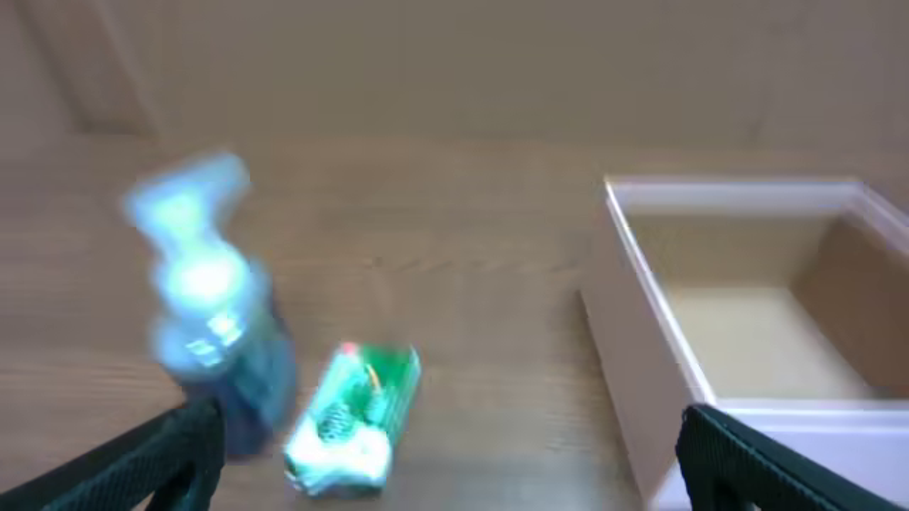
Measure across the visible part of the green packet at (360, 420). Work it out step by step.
Physical size ≈ 5.7 cm
Endpoints: (310, 404), (399, 433)
Size in the image = √((399 - 310)² + (433 - 404)²) = 94 px
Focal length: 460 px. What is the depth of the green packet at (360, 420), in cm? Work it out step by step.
Depth = focal length × physical size / size in the image = 460 × 5.7 / 94 = 27.9 cm
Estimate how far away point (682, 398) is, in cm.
21.2
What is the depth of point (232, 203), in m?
0.501
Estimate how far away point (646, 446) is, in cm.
25.4
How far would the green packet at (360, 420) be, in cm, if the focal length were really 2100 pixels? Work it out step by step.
Depth = focal length × physical size / size in the image = 2100 × 5.7 / 94 = 127.3 cm
